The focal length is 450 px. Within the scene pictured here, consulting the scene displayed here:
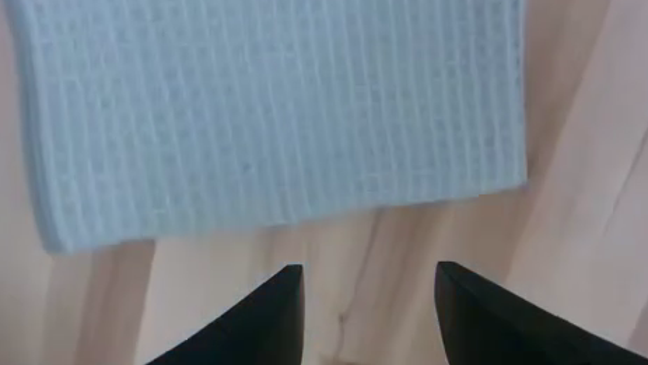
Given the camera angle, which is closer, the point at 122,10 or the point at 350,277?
the point at 122,10

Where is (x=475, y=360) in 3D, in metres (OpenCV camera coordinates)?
(0.028, 0.033, 0.082)

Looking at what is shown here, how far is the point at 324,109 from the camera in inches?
8.06

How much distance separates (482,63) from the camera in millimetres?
208

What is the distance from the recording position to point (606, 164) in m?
0.226

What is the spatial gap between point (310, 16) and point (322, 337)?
0.154m

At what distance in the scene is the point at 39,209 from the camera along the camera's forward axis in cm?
20.0

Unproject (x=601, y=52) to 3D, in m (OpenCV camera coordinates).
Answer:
(0.130, -0.061, 0.214)

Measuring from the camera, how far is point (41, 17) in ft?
0.604

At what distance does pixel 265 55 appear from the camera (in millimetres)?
197

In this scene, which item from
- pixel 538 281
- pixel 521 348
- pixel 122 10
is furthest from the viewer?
pixel 538 281

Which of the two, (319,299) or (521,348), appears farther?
(319,299)

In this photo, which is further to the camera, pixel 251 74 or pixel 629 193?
pixel 629 193

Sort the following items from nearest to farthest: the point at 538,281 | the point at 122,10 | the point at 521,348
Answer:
the point at 521,348, the point at 122,10, the point at 538,281

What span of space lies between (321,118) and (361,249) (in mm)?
67

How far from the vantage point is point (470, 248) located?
22.8 cm

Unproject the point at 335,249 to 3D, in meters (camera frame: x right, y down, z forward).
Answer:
(0.005, 0.033, 0.219)

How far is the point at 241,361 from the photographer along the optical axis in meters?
0.060

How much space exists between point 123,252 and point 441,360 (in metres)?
0.172

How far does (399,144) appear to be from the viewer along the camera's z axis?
0.212m

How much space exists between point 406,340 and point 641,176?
0.147 meters

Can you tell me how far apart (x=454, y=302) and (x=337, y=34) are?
0.461ft

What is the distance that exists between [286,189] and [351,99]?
0.165 ft
